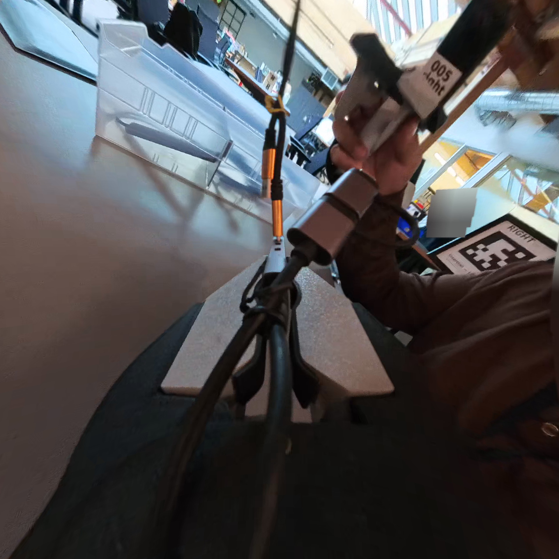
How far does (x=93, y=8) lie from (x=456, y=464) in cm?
552.1

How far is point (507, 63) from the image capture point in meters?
3.096

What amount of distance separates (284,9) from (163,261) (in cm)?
720.5

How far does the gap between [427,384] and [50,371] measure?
163mm

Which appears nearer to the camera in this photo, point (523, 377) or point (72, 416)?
point (72, 416)

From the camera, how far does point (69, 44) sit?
375 mm

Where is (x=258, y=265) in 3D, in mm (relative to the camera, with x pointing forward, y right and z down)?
(121, -11, -7)

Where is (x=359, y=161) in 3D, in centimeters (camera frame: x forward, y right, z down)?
(26.9, 9.1, -13.6)

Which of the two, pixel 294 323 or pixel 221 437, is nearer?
pixel 221 437

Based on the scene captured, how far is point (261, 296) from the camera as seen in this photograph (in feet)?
0.297

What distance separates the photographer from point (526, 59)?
10.019 ft

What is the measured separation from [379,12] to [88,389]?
7.731 meters

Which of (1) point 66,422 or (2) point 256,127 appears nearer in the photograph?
(1) point 66,422

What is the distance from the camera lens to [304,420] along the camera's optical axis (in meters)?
0.184

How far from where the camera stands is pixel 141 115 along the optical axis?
0.262 metres

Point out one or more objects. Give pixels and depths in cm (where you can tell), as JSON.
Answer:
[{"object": "slim grey hub", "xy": [276, 256], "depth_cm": 12.3}, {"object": "orange usb-c plug", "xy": [276, 219], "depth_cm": 14.0}, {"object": "clear plastic tray", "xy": [170, 120]}]

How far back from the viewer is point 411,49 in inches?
190.68

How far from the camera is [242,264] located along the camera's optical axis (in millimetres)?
276
